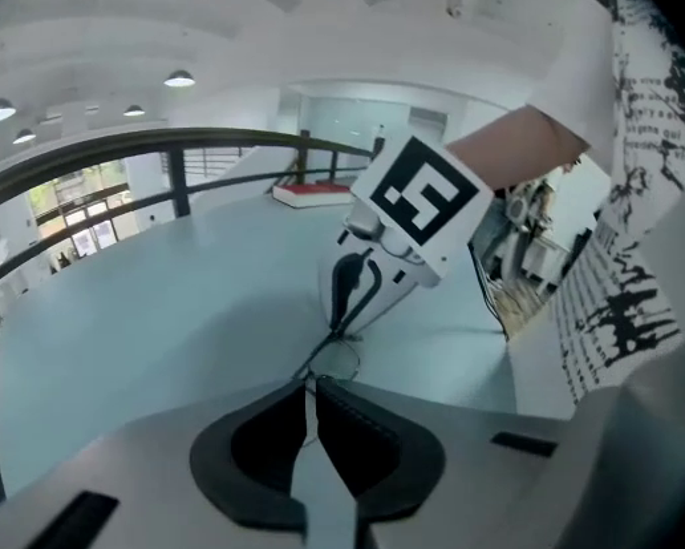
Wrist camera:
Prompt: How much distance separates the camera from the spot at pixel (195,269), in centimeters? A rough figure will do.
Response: 28 centimeters.

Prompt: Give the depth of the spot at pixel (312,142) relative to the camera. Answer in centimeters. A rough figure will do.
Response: 128 centimeters.

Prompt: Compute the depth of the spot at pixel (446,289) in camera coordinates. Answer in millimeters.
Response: 371 millimeters.

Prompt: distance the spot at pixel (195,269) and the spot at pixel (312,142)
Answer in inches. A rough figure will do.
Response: 53 inches.

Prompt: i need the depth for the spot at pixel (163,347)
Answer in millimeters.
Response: 158 millimeters.

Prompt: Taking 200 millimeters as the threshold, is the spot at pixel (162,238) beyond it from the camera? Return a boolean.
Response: True

